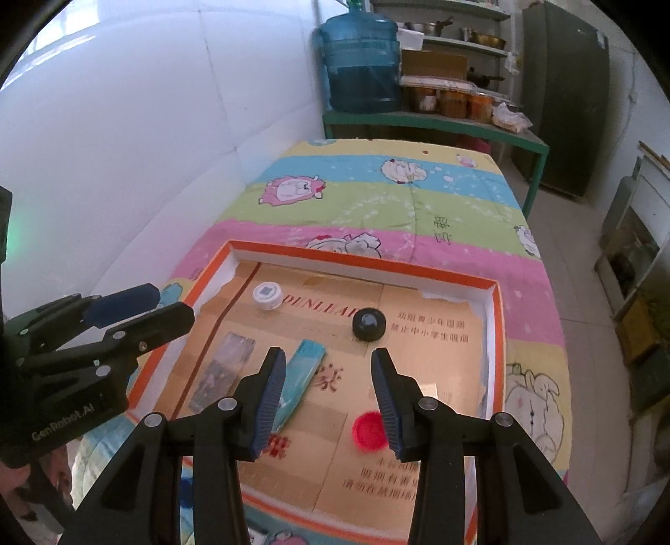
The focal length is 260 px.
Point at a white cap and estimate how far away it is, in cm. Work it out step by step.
Location: (268, 296)
Edge pixels: (256, 302), (280, 289)
Size in the image = √((280 − 256)² + (302 − 289)²) = 27 px
True size ≈ 2.8 cm
Depth = focal length × true size / size in the image = 260 × 2.8 / 27 = 27.0 cm
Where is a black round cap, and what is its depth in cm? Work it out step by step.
Location: (368, 322)
Edge pixels: (369, 307), (369, 341)
Size in the image = 341 − 307 = 34 px
True size ≈ 3.0 cm
Depth = focal length × true size / size in the image = 260 × 3.0 / 34 = 22.9 cm
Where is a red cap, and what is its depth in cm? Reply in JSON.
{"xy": [368, 434], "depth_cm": 16.3}
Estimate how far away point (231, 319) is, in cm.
24.7
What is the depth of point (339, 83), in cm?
69.7
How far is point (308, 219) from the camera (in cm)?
35.1
